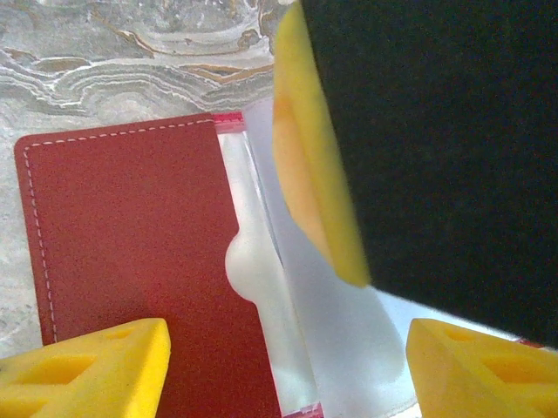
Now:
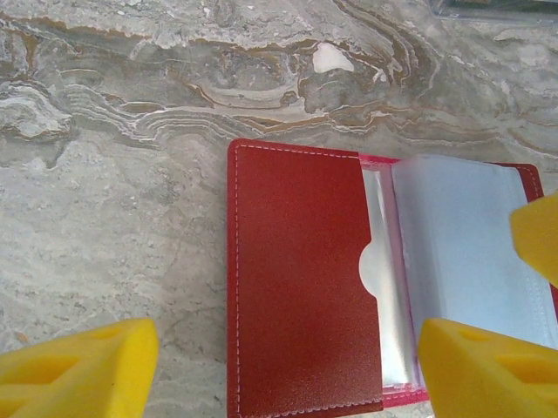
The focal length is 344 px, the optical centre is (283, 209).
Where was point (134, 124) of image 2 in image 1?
[52, 86]
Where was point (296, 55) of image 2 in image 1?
out of view
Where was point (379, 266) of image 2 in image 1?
moved
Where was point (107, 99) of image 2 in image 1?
[14, 57]
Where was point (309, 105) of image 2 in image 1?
[274, 46]
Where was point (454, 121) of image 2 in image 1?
hidden
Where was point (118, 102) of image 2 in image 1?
[28, 59]
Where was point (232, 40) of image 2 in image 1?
out of view
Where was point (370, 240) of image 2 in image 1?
moved
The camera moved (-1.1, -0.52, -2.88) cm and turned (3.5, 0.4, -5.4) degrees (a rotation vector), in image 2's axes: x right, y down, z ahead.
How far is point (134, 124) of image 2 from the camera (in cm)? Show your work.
In image 1: (52, 86)
Lens distortion: small
Without the rotation = (52, 86) rotated by (-3.5, -0.4, 5.4) degrees = (65, 88)
Parallax in x = 65 - 134 = -69 px
Pixels from centre = 65 - 283 = -218 px
Depth = (focal length * move right - pixels from centre * move ahead) / parallax = (344 * (-1.1) - (-218) * (-2.88)) / (-69) = (-378.4 - 627.84) / (-69) = -1006.24 / (-69) = 14.6 cm
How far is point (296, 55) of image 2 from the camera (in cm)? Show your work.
In image 1: out of view, so can't triangulate
Estimated depth ~ 16.9 cm
